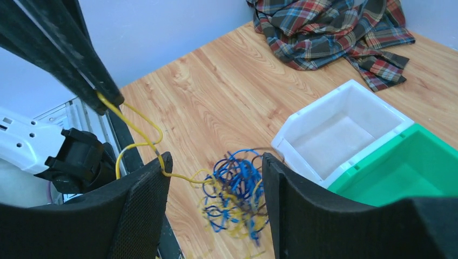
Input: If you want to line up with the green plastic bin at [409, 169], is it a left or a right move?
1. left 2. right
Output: 2. right
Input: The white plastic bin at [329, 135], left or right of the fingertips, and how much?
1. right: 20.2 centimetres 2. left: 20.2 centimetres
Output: 1. right: 20.2 centimetres
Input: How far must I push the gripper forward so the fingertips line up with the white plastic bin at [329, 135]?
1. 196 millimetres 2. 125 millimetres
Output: 1. 196 millimetres
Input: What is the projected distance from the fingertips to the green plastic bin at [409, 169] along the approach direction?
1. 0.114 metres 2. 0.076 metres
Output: 1. 0.114 metres
